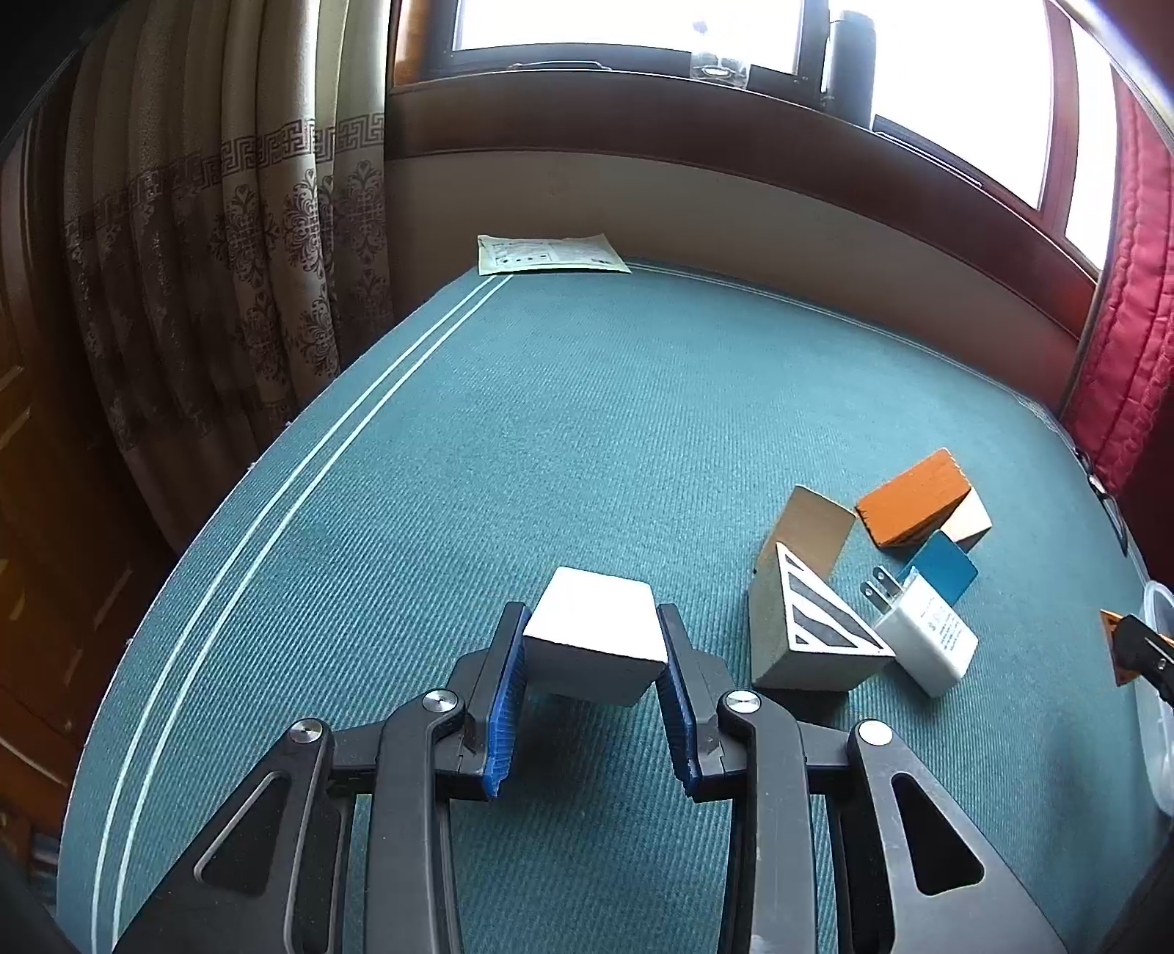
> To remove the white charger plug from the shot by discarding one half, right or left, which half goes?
right
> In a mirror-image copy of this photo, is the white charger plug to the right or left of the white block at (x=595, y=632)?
left
